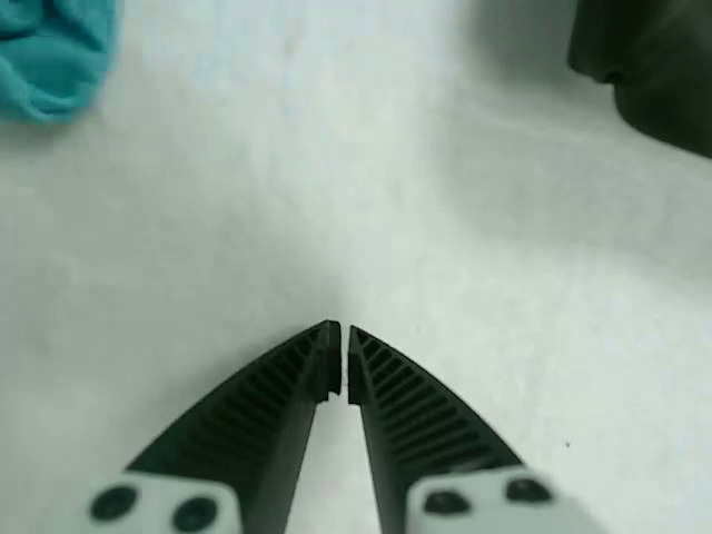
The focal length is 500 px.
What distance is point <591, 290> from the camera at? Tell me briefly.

About 13.3 centimeters.

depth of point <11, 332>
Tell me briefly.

Somewhere near 11.8 centimeters.

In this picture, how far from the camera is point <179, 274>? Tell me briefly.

Somewhere near 12.1 centimeters.

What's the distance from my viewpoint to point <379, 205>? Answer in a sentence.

I'd estimate 12.5 centimeters.

